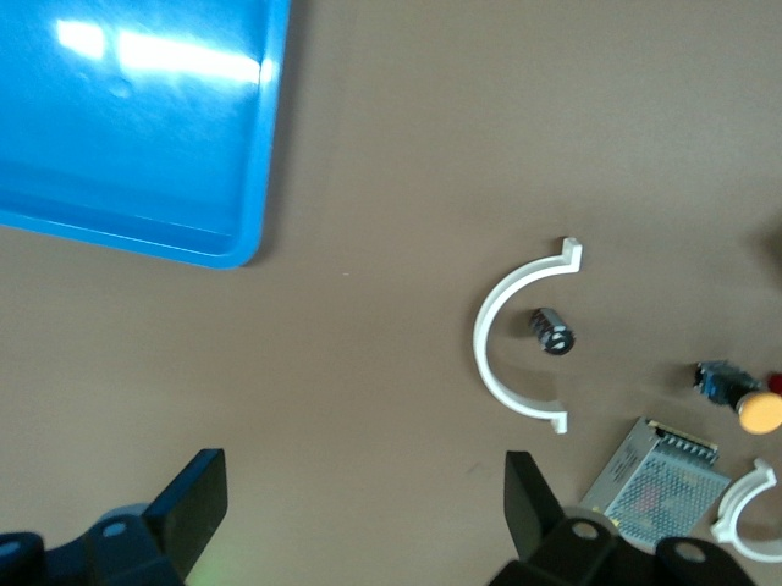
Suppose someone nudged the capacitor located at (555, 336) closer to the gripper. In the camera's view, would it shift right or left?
left
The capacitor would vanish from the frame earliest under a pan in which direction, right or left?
left
